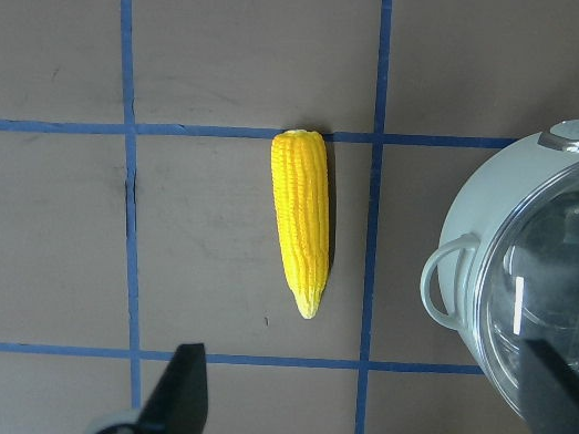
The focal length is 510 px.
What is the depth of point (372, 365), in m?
0.534
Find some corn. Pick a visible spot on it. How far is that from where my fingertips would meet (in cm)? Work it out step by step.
Where the fingertips would meet: pixel (358, 353), depth ≈ 16.0 cm
Corn: pixel (299, 168), depth ≈ 45.2 cm
Forward = object depth - fingertip depth = 45.2 - 16.0 = 29.2 cm
Right of the fingertips ≈ -3.0 cm
Down from the fingertips ≈ -5.7 cm
Distance = sqrt(forward^2 + right^2 + down^2) = sqrt(29.2^2 + (-3.0)^2 + (-5.7)^2) = 29.9 cm
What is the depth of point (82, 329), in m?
0.534
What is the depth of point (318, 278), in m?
0.480
